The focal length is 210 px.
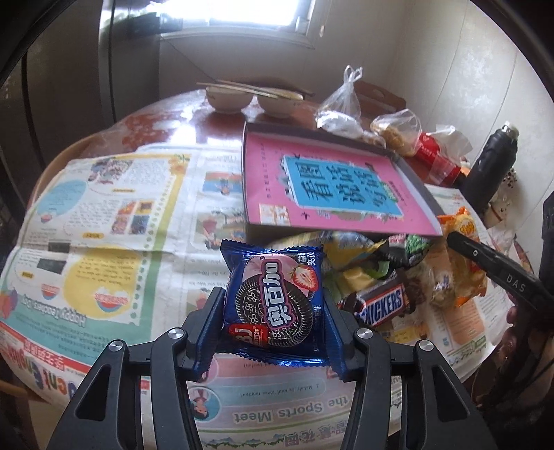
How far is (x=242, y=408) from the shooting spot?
11.0 centimetres

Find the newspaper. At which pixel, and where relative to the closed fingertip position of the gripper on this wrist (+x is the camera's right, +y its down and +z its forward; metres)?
(104, 215), offset (-0.189, -0.060, 0.054)

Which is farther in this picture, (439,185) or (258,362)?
(439,185)

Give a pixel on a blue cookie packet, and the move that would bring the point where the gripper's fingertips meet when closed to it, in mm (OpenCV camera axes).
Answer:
(274,298), offset (1, -5, -27)

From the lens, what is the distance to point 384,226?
0.245 metres

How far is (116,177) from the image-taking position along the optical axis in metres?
0.228

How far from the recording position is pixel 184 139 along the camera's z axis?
320 millimetres

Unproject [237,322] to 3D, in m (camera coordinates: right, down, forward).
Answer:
(-0.017, 0.041, 0.096)

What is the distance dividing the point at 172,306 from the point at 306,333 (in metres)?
0.108

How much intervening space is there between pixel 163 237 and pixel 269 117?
0.405 metres

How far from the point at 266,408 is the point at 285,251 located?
111 millimetres

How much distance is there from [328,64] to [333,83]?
139 mm

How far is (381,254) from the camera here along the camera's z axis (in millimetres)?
178

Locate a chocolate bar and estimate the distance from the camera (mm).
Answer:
(382, 303), 132 mm

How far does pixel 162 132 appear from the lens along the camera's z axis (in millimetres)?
330

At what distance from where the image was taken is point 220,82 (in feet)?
1.466

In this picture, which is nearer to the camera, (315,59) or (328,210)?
(328,210)

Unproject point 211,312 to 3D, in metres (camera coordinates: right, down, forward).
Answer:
(-0.028, 0.035, 0.092)

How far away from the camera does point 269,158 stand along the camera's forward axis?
0.291 m
